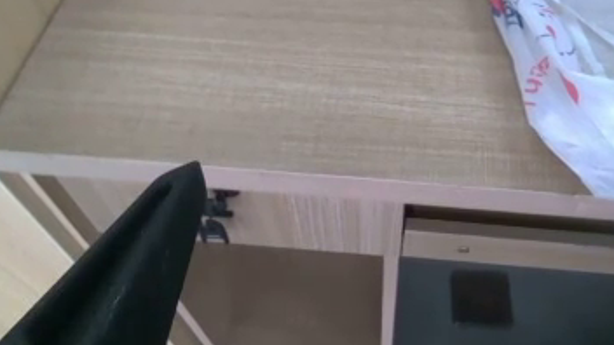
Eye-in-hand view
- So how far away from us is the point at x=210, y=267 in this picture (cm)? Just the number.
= 87
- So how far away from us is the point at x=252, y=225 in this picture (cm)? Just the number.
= 51
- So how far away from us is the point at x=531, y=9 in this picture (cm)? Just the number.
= 39
